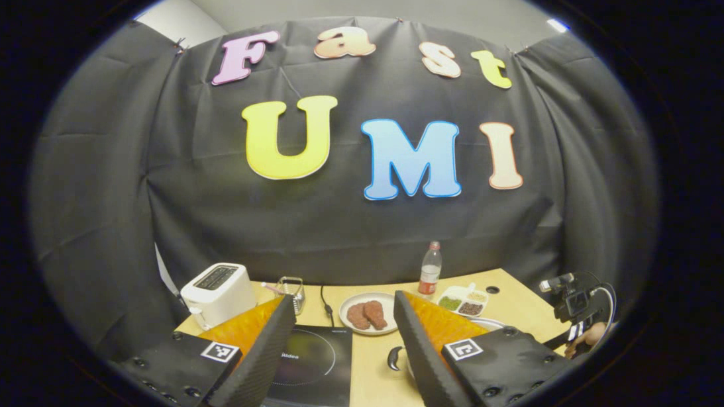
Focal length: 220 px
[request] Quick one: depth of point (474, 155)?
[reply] About 0.671 m.
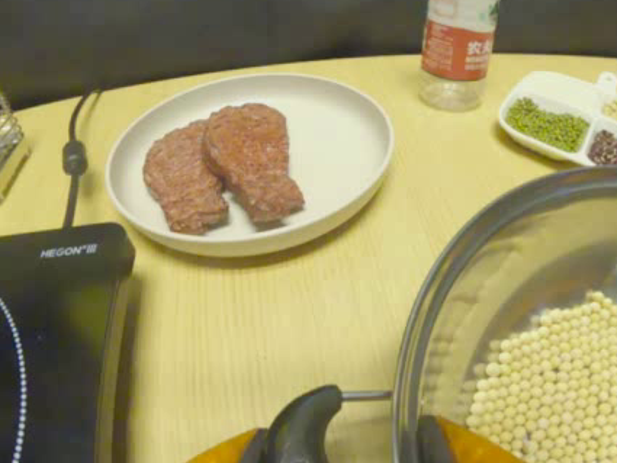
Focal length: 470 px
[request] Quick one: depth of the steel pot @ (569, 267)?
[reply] About 0.208 m.
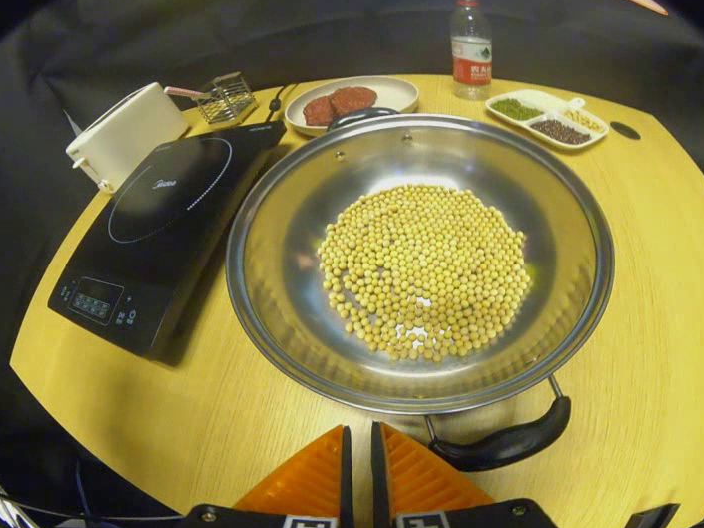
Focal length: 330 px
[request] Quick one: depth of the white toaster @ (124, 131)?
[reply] About 0.386 m.
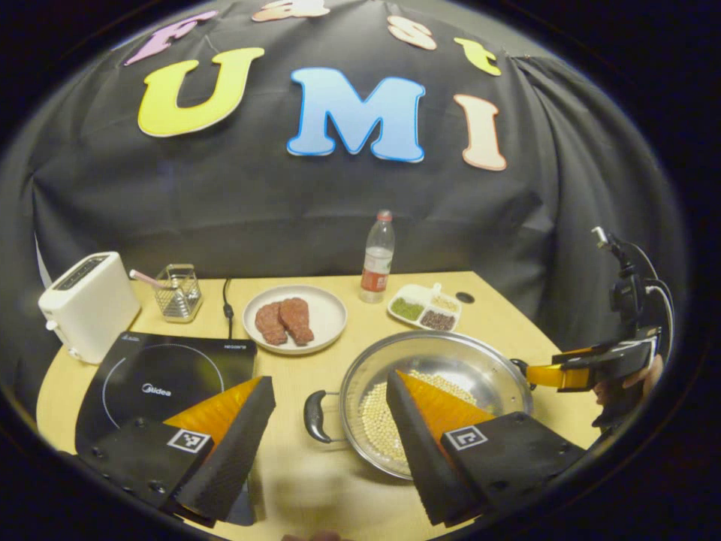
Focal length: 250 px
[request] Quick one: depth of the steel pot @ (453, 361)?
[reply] About 0.358 m.
